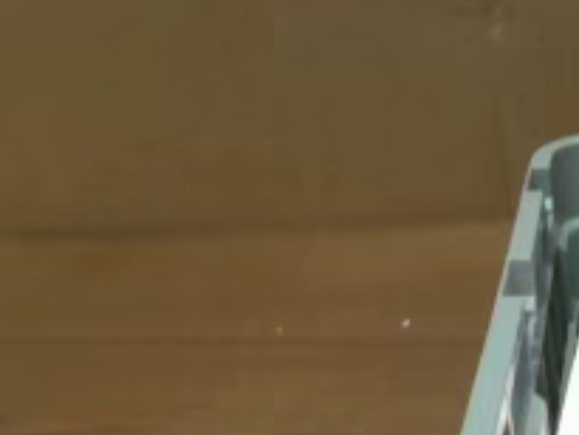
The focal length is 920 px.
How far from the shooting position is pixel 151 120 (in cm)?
69.4

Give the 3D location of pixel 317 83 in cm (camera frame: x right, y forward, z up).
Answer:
(1.9, 63.8, 9.1)

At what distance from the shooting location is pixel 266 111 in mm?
660

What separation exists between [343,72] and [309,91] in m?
0.029

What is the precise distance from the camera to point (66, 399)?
0.514m

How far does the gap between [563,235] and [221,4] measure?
302 millimetres

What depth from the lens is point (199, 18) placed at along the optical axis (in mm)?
648

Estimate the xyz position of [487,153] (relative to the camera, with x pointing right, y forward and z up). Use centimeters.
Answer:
(13.1, 61.8, 4.1)

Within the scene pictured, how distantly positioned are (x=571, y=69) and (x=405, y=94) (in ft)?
0.351

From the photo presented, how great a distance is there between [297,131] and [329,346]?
0.194 metres

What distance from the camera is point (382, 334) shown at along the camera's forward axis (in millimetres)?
517

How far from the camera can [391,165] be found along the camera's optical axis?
0.644 meters

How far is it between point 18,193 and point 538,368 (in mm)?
540

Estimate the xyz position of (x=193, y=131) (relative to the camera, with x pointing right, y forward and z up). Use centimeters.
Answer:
(-7.2, 68.7, 6.3)

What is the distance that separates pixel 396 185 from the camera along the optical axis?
64.9 centimetres

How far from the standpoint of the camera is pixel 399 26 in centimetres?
60.4

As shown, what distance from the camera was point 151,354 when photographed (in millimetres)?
546
